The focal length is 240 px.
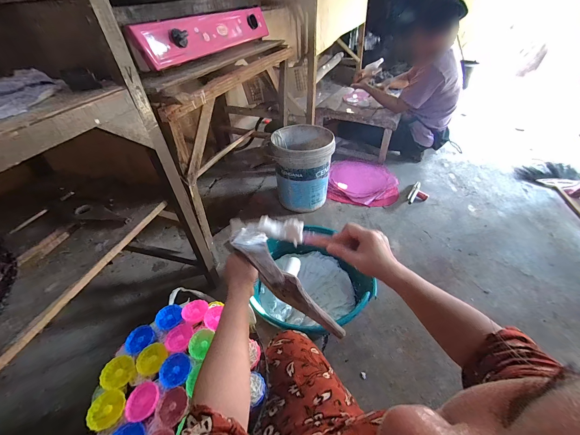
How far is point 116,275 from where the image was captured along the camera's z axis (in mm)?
1083

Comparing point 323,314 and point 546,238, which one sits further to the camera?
point 546,238

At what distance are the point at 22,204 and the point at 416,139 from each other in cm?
195.9

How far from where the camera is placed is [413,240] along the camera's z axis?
1166 millimetres

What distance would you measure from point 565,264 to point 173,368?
1.494 metres

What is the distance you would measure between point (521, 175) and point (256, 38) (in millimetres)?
1878

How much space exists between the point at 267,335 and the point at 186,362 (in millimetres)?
354

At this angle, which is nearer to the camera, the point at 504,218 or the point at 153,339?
the point at 153,339

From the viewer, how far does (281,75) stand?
1237 millimetres

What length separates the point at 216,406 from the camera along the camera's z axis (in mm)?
309

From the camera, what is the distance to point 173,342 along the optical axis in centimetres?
54.9

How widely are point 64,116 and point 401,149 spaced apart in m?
1.801

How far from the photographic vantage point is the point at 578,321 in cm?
84.2

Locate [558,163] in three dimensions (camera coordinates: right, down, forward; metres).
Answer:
(1.589, -0.320, 1.441)

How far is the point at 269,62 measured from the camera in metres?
1.005

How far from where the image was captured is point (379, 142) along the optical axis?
1.643 m

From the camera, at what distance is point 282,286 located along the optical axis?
0.503m

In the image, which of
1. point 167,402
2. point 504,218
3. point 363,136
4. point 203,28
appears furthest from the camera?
point 363,136

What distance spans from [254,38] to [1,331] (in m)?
1.186

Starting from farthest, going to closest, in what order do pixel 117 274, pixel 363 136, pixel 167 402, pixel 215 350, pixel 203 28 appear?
pixel 363 136 → pixel 117 274 → pixel 203 28 → pixel 167 402 → pixel 215 350

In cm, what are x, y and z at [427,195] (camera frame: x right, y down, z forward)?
(77.7, -12.6, 138.0)

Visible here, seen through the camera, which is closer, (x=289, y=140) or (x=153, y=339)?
(x=153, y=339)

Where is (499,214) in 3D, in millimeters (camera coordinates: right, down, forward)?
(1101, -13, 1282)
